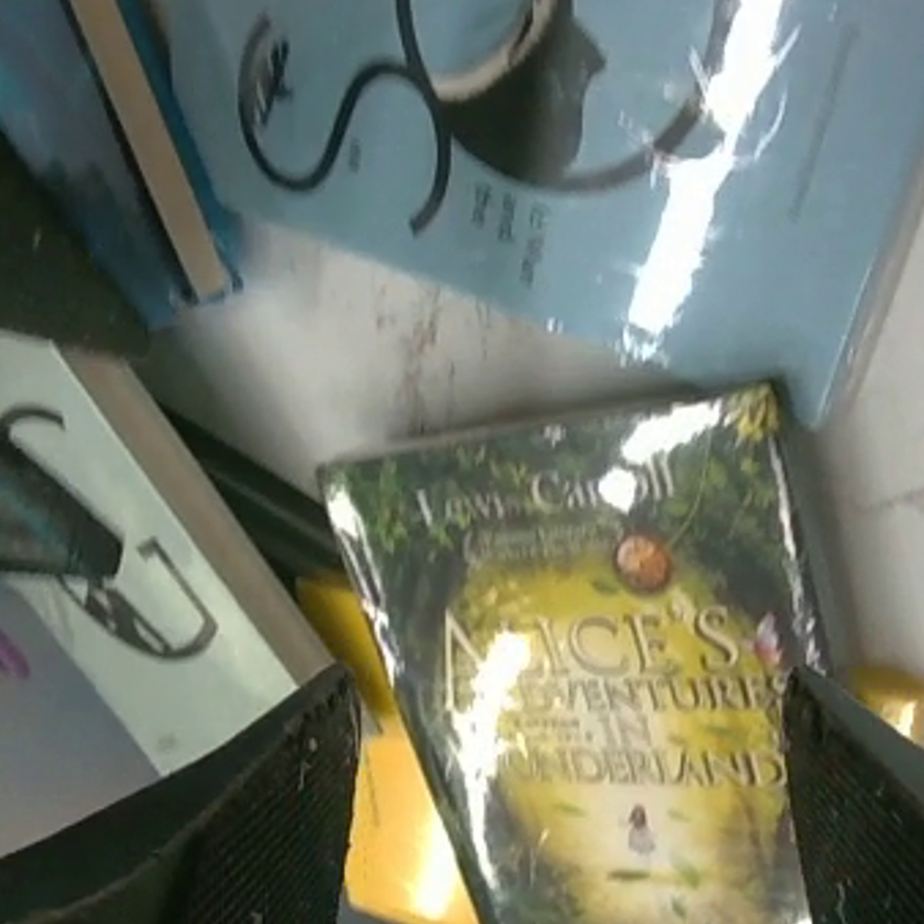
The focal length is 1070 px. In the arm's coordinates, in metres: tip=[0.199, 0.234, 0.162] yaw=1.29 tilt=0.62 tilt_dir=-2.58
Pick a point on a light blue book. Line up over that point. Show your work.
Light blue book: pixel (624, 110)
Where the gripper would land: (842, 389)
Offset right in the picture ≈ -0.058 m
Offset up in the picture ≈ 0.061 m
Picture right, in the arm's axes = (cos(yaw), sin(yaw)) = (cos(1.29), sin(1.29)) = (0.277, 0.961)
Picture up, in the arm's axes = (-sin(yaw), cos(yaw)) = (-0.961, 0.277)
Move = offset right × picture right + offset up × picture up = -0.058 × (0.277, 0.961) + 0.061 × (-0.961, 0.277) = (-0.075, -0.039) m
New position = tip + move = (0.199, 0.234) + (-0.075, -0.039) = (0.124, 0.195) m
Distance to move = √((-0.075)² + (-0.039)²) = 0.085 m
Lined up already (within 0.02 m)? 0.085 ≥ 0.02, so no
